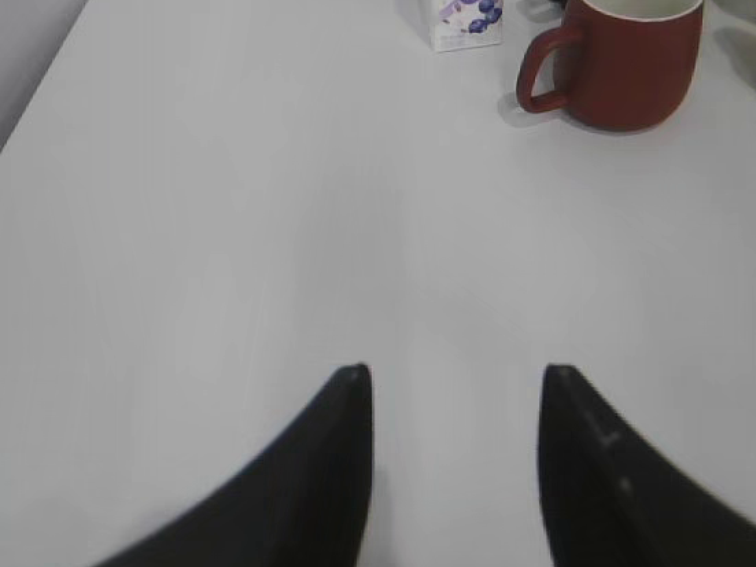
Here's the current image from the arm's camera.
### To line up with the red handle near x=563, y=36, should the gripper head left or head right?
right

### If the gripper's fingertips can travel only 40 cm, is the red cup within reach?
yes

